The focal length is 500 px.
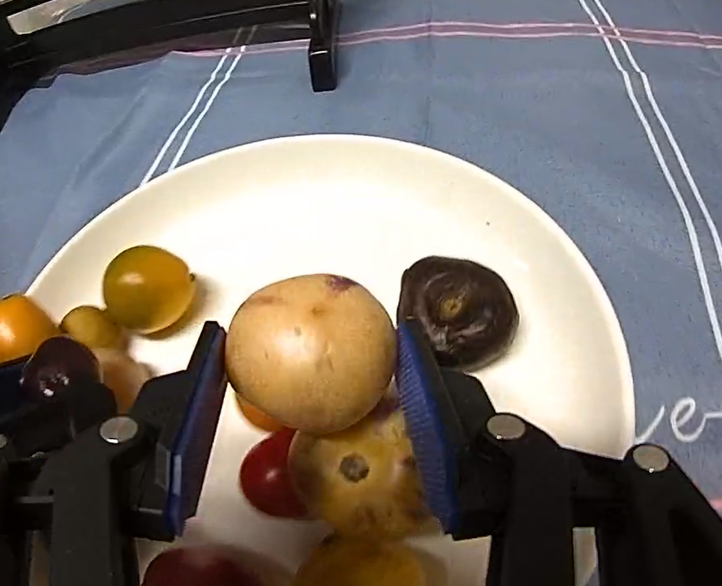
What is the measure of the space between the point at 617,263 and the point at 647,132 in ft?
0.327

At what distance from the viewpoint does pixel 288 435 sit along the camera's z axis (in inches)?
6.21

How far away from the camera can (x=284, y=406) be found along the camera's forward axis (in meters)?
0.112

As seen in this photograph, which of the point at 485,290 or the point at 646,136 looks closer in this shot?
the point at 485,290

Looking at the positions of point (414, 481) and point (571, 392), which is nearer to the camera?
point (414, 481)

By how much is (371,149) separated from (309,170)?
0.033 metres

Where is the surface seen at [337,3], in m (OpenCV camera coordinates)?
(-0.017, -0.251, 0.383)

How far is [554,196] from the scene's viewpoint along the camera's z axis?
0.768 ft

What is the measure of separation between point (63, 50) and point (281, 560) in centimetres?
45.8

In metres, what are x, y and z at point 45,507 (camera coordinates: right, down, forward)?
(-0.049, 0.037, 0.064)

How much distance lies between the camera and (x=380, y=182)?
0.230m

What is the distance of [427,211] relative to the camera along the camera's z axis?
222mm

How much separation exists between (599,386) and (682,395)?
1.92 inches

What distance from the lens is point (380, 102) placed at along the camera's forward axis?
0.303 meters

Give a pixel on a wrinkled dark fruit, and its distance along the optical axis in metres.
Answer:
(456,312), 0.180 metres

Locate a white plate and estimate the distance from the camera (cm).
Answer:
(322, 182), 23.7 cm

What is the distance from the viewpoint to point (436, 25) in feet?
1.124

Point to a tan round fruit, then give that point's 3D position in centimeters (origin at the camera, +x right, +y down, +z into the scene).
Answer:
[314, 361], at (-1.0, 1.5, 10.8)

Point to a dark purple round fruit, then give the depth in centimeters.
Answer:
(60, 365), 13.5 centimeters

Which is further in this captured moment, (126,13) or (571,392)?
(126,13)

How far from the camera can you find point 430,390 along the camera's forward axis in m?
0.096
